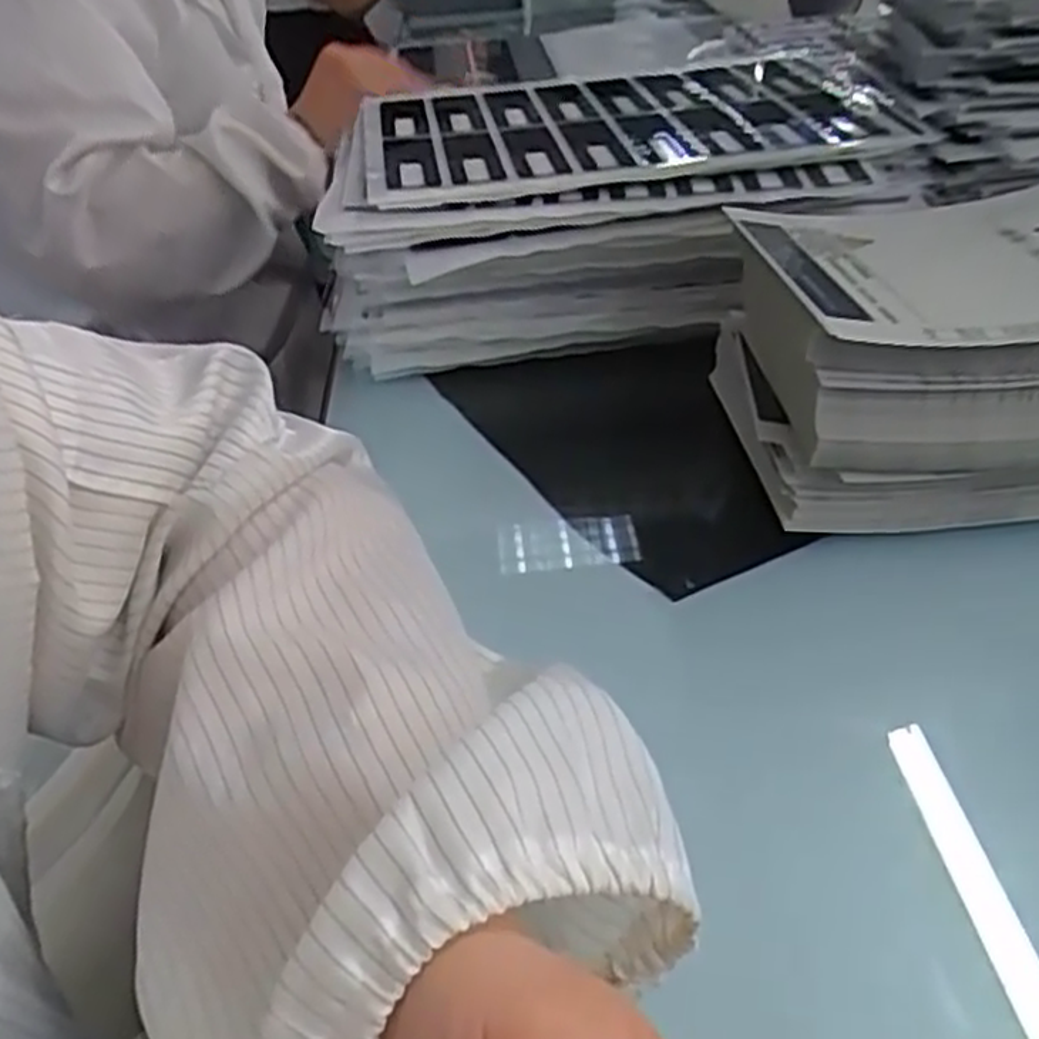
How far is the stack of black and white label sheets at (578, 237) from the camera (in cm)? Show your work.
Endpoints: (313, 221), (935, 141)
True size ~ 36.3 cm
Apparent size = sqrt((935 - 313)**2 + (221 - 141)**2) = 627 px
Focal length ~ 970 px
Depth = focal length * true size / apparent size = 970 * 36.3 / 627 = 56.2 cm
